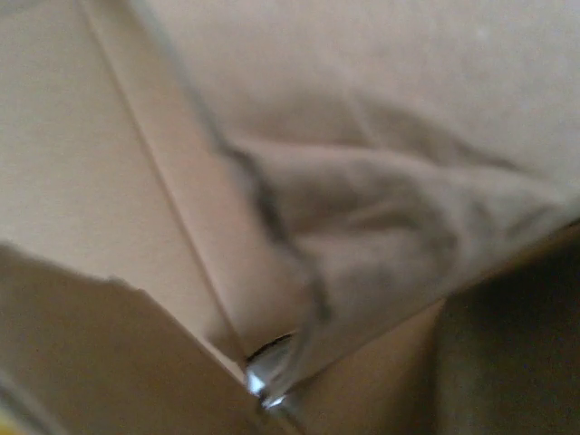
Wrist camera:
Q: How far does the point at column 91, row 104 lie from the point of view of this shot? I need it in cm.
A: 22.3 cm.
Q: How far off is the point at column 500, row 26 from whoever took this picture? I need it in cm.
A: 23.6 cm.
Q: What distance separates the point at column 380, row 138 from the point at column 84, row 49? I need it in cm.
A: 20.5 cm.
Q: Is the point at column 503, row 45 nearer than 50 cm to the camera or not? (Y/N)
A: Y.
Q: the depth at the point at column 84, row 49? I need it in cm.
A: 23.8 cm.
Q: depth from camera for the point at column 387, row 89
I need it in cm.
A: 22.0 cm.
